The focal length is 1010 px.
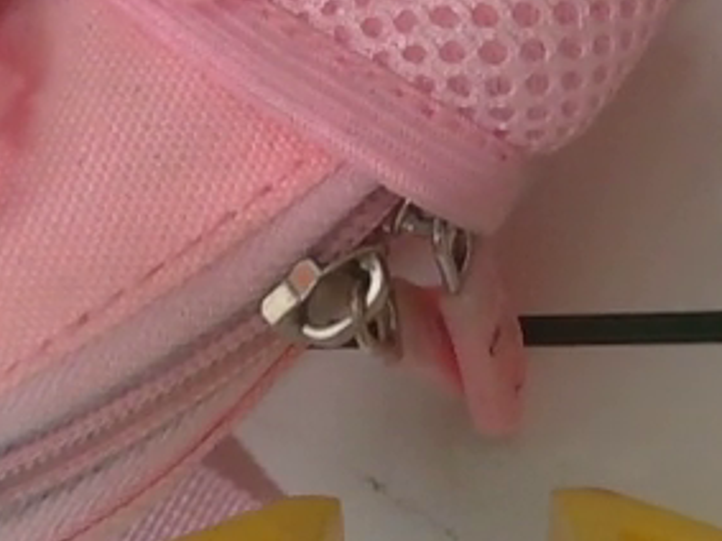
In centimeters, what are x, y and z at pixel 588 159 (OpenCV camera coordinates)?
(3.0, -1.4, 12.9)

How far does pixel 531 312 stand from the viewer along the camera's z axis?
12.9 centimetres

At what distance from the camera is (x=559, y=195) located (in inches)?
5.10

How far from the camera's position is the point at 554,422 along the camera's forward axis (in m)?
0.126

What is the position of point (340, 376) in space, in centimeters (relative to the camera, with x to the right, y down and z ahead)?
(-0.3, 1.4, 13.9)

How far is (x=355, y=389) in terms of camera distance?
0.138 metres

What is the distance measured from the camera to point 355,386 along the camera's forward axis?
138 millimetres

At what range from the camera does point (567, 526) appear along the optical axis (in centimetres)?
8.4

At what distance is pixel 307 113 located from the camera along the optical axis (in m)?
0.086

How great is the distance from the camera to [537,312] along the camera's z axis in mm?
129

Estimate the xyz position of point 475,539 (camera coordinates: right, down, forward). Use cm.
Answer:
(1.5, 3.3, 12.9)

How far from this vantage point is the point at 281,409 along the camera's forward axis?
14.2 centimetres
